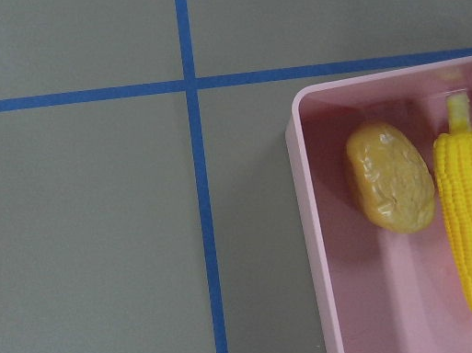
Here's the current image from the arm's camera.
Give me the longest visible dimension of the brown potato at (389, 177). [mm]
91 mm or so.
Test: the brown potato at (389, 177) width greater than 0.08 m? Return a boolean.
false
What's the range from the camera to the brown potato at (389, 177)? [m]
Estimated at 0.324 m.
